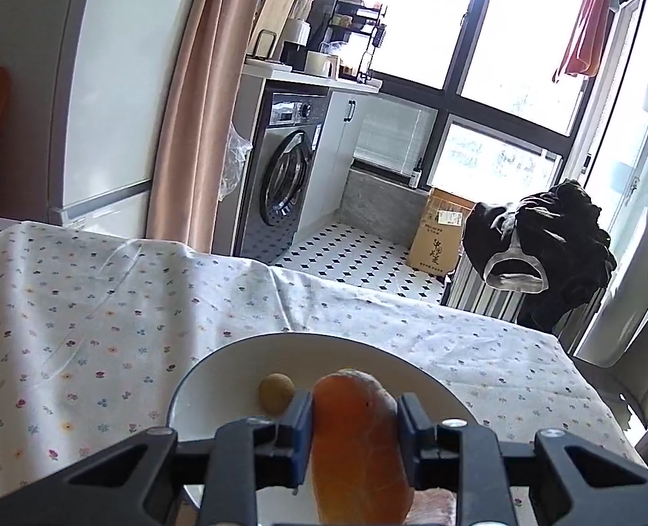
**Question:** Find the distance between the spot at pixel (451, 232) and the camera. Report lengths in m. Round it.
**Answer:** 2.41 meters

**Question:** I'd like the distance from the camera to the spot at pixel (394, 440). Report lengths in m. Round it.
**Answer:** 0.12 meters

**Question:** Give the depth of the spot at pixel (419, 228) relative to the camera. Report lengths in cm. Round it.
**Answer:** 251 centimeters

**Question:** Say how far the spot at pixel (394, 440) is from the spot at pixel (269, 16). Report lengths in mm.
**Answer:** 1722 millimeters

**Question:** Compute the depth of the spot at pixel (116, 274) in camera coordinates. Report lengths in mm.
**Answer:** 427 millimeters

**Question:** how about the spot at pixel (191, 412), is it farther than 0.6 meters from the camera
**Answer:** no

